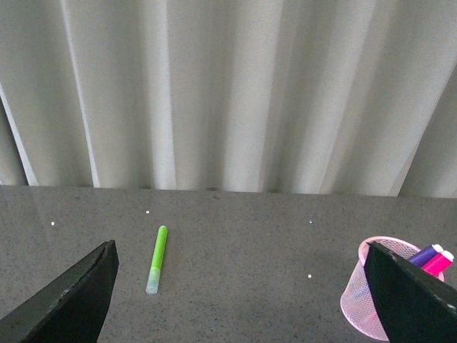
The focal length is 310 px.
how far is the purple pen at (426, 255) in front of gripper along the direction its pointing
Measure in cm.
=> 17.4
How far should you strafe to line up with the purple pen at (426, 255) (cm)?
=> 22.8 right
